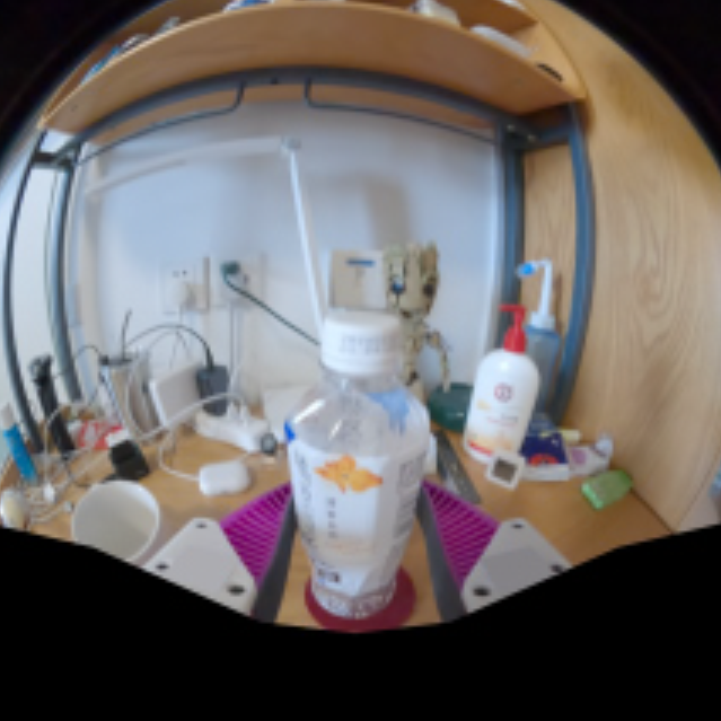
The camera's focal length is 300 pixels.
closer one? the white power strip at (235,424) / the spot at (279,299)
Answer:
the white power strip at (235,424)
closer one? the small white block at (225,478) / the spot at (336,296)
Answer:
the small white block at (225,478)
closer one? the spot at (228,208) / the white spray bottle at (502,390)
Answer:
the white spray bottle at (502,390)
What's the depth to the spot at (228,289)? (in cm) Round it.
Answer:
42 cm
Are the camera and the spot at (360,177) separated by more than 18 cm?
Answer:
yes
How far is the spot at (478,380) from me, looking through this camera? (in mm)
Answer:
328 mm
